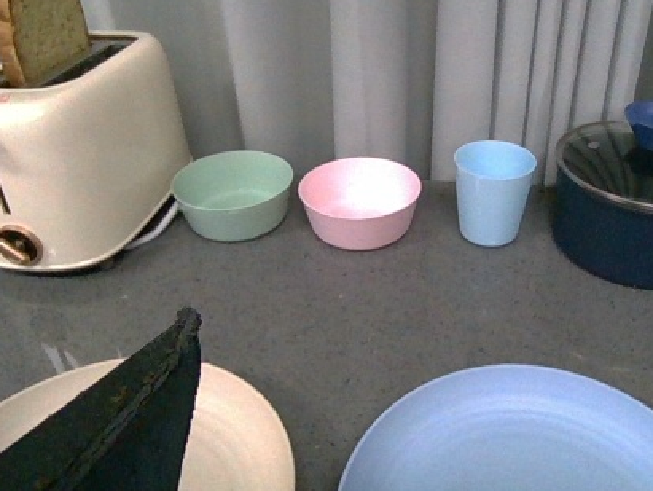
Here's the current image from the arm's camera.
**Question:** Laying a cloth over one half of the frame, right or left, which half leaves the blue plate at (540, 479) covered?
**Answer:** Right

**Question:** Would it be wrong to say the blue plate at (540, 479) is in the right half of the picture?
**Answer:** No

